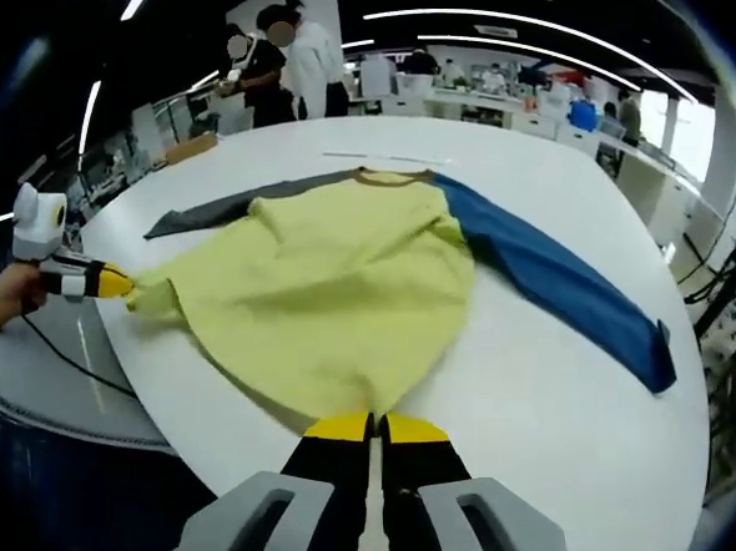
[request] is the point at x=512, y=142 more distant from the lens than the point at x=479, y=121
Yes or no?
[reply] No
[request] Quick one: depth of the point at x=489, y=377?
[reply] Roughly 16.1 centimeters
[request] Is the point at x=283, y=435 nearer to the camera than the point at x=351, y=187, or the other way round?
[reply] The point at x=283, y=435
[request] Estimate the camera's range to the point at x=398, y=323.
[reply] Roughly 19.3 centimeters
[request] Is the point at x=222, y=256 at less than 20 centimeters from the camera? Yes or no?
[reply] No
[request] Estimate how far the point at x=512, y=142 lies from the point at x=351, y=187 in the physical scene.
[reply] Roughly 59.1 centimeters
